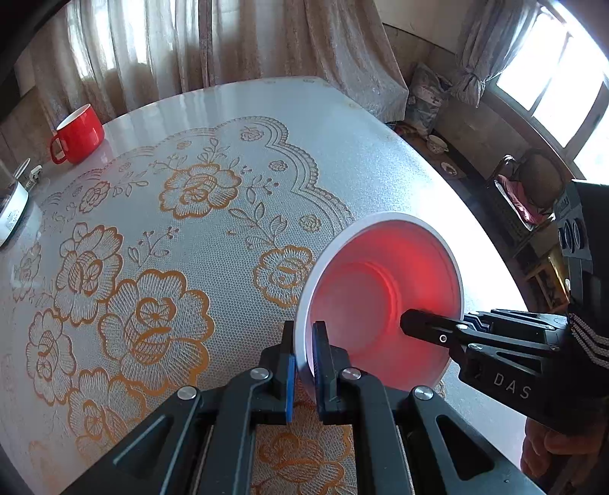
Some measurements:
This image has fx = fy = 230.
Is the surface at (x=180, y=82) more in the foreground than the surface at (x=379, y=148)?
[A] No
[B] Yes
A
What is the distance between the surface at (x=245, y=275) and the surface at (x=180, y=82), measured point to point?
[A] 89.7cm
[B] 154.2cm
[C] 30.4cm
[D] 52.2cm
B
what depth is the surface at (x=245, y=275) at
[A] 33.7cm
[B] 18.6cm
B
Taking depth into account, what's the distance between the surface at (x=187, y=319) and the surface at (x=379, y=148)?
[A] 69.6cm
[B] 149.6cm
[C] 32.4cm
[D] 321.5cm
C
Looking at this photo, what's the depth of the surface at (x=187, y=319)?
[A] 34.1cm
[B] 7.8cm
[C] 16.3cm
C
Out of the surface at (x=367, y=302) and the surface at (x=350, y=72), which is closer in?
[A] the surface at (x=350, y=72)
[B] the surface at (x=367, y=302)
B
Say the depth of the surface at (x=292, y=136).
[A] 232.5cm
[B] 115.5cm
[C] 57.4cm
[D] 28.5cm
D
